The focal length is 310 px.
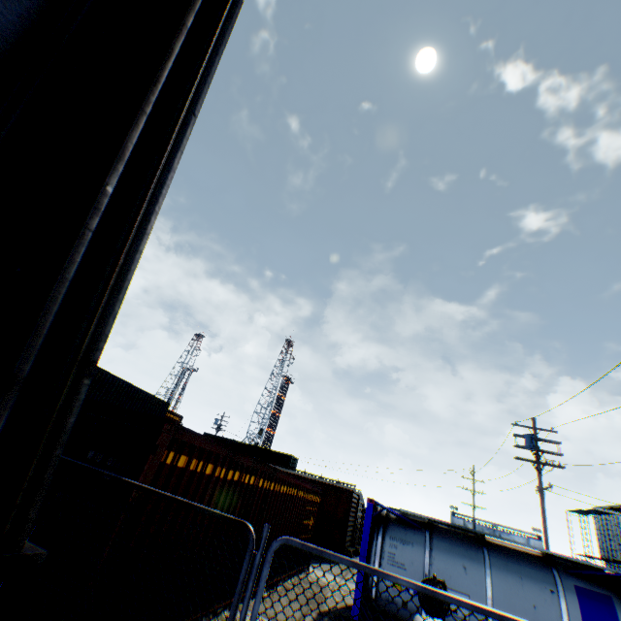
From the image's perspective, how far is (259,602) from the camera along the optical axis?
2994mm

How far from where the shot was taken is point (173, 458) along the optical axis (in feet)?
15.9

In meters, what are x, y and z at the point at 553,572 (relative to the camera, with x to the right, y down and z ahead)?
(6.38, 6.89, 8.16)

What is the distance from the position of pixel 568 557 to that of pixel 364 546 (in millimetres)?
5298

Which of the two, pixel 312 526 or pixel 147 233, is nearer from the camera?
pixel 147 233

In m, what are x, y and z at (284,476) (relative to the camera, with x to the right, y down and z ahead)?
(-0.78, 5.07, 9.46)

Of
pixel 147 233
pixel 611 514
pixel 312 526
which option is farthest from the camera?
pixel 611 514

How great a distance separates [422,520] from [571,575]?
3.69 meters

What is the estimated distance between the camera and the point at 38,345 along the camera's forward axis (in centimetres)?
164

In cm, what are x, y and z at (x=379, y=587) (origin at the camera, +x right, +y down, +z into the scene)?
(193, 770, 862)

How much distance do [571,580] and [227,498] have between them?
9.08 meters

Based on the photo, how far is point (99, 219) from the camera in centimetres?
189

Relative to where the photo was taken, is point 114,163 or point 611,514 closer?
point 114,163

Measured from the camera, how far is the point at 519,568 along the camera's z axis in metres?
8.30

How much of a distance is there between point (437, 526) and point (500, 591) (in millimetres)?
1905

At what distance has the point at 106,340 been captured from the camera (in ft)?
5.67

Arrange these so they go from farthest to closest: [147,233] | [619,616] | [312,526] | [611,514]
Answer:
[611,514] → [312,526] → [619,616] → [147,233]

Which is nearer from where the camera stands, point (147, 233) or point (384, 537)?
point (147, 233)

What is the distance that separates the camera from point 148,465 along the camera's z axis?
4.34 m

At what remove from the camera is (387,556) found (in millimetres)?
8906

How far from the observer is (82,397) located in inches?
64.3

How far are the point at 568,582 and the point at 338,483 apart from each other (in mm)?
13585

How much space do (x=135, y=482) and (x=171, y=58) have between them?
4.50 m
